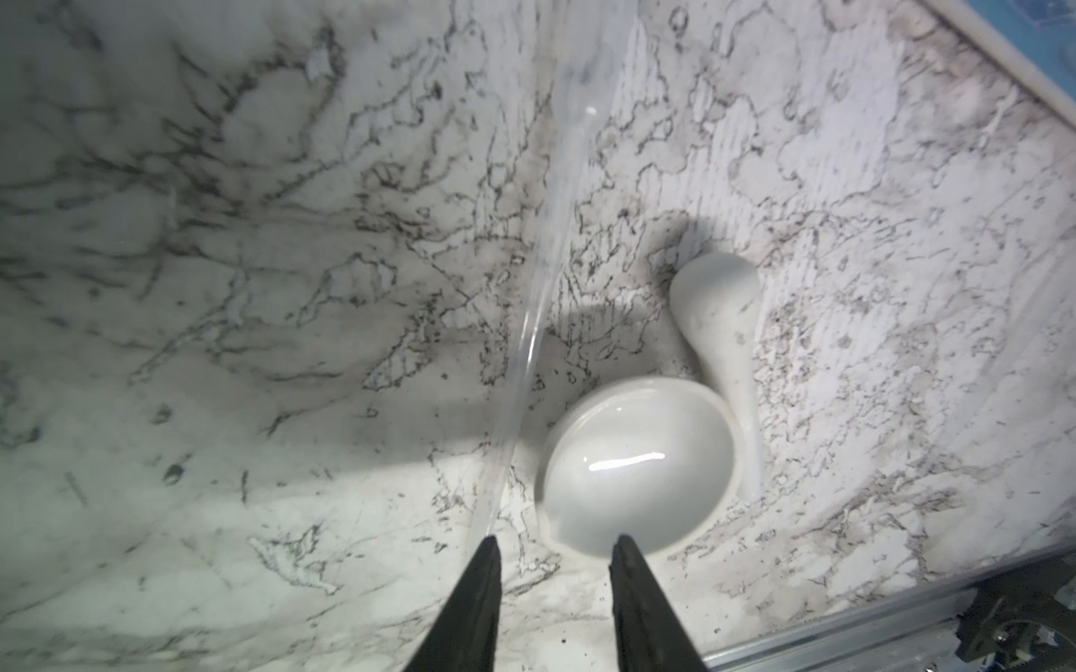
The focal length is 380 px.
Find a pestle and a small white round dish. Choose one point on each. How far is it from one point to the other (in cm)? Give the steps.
Pestle: pixel (715, 292), depth ≈ 10.0 cm
Small white round dish: pixel (644, 449), depth ≈ 11.2 cm
Offset in the image plane ≈ 4.5 cm
Depth offset = 11.2 − 10.0 = 1.2 cm
Total distance = √(offset in the image plane² + depth offset²) = √(4.5² + 1.2²) = 4.7 cm
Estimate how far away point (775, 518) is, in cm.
17.3
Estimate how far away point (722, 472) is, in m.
0.114
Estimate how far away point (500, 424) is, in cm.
11.9
